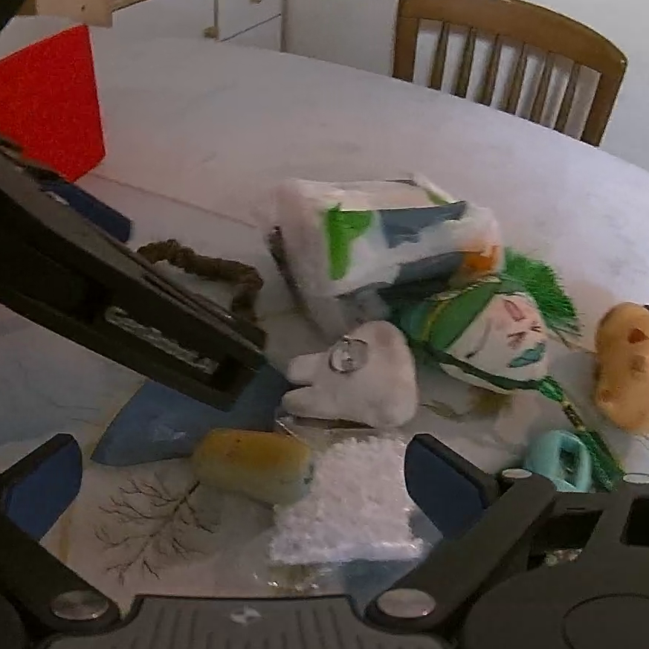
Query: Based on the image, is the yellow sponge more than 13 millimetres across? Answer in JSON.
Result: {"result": true}
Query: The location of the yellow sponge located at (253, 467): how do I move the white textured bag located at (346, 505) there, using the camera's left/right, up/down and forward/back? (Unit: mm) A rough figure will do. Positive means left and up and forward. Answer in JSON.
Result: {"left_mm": 34, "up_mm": 16, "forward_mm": -4}
